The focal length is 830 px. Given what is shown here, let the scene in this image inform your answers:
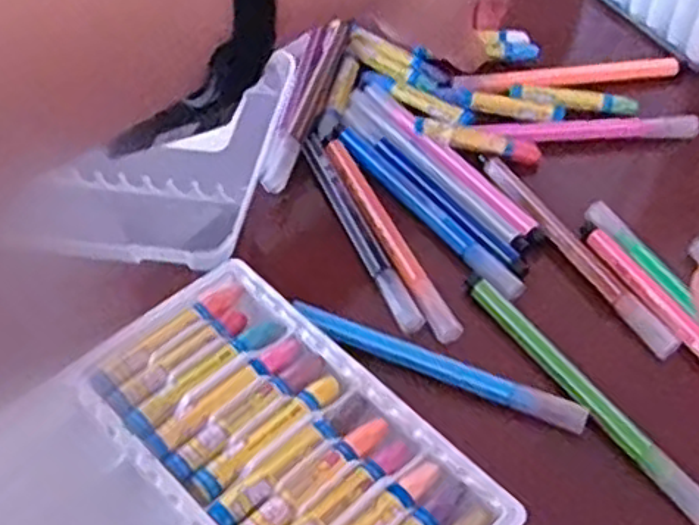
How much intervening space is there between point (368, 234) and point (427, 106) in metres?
0.094

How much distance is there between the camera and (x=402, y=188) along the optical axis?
404 mm

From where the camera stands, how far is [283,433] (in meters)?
0.310

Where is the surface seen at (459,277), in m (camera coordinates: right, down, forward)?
(0.049, 0.007, 0.372)

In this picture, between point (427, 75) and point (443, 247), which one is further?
point (427, 75)

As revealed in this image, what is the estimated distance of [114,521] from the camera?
293mm

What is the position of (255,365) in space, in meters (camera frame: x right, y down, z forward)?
(-0.037, 0.041, 0.330)

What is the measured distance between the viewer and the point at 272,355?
335 mm

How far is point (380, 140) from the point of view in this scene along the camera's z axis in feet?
1.391

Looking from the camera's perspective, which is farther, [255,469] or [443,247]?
[443,247]

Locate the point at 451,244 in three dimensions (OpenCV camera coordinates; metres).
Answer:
(0.047, -0.008, 0.384)

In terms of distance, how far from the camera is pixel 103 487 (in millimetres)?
300

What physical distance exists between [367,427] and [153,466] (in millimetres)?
79

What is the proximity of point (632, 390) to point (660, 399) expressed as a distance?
1.1cm

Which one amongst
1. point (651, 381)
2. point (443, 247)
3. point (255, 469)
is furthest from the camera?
point (443, 247)

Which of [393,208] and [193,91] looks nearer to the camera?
[193,91]

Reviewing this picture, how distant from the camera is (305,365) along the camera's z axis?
33.3cm

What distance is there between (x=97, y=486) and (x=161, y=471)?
24mm

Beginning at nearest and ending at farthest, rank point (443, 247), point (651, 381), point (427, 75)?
point (651, 381), point (443, 247), point (427, 75)

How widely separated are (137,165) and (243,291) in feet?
0.325

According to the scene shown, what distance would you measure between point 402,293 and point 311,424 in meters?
0.080

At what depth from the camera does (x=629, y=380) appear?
0.340m

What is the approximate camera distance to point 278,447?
0.306 meters
